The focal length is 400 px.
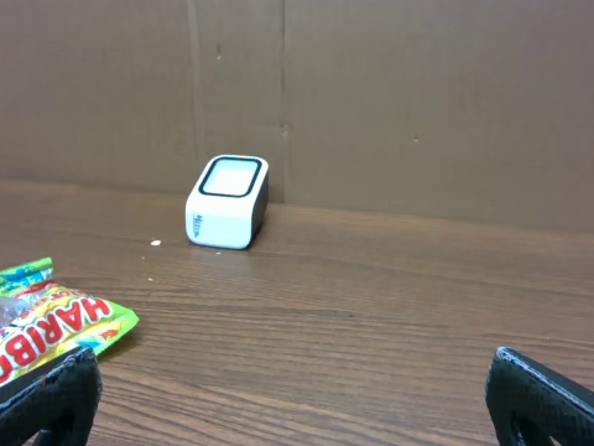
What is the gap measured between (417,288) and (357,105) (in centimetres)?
27.6

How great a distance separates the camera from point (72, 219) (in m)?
0.596

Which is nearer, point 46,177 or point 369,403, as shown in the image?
point 369,403

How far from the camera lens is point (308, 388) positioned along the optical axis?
0.319m

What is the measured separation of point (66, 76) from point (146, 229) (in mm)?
313

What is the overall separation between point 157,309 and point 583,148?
1.876 ft

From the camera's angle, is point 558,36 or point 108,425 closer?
point 108,425

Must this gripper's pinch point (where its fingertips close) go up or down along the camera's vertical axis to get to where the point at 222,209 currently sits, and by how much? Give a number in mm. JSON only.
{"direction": "up", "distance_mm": 51}

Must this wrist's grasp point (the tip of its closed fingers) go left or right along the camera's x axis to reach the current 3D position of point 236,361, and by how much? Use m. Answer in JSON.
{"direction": "left", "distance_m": 0.050}

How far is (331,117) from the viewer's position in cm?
59.0

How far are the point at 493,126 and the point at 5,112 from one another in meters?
0.806

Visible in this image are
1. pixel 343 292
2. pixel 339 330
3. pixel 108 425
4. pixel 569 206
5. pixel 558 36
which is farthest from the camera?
pixel 569 206

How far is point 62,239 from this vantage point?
53.8cm

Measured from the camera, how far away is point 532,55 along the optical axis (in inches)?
19.95

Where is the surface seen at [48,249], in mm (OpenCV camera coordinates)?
(-322, 34, 513)

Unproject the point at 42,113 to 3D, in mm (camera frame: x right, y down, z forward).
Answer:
(-444, -191, 688)

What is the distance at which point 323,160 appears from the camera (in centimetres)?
61.8

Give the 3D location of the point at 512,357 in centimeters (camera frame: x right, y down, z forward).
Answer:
(4.6, 2.9, 8.6)

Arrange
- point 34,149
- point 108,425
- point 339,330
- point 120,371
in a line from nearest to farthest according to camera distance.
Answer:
point 108,425, point 120,371, point 339,330, point 34,149

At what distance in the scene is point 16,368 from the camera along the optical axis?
0.964 feet

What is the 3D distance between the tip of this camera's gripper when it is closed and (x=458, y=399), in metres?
0.271

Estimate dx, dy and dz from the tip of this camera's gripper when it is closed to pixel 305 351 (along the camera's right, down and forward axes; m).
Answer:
(0.009, 0.079, 0.261)

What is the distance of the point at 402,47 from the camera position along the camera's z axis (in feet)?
1.750

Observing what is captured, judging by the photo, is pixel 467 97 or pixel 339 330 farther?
pixel 467 97

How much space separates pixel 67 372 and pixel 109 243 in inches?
19.29

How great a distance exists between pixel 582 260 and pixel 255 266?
40.8 cm

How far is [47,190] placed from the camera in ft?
2.299
